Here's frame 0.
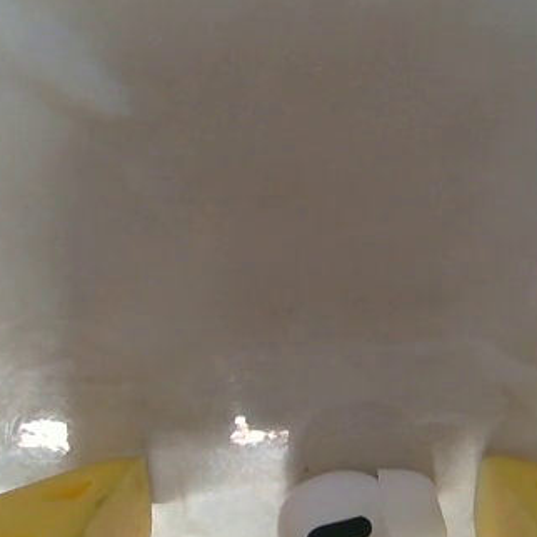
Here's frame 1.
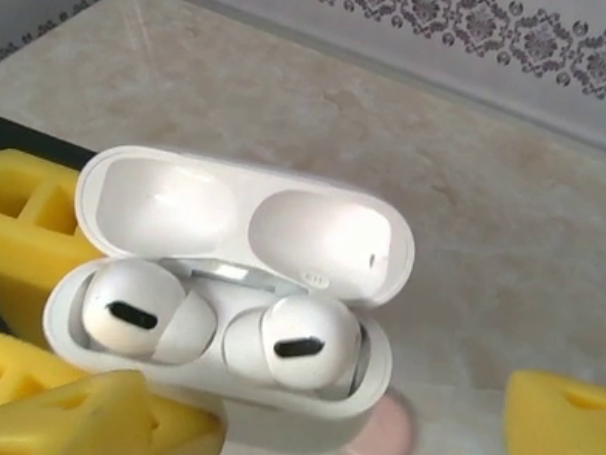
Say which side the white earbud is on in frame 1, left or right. left
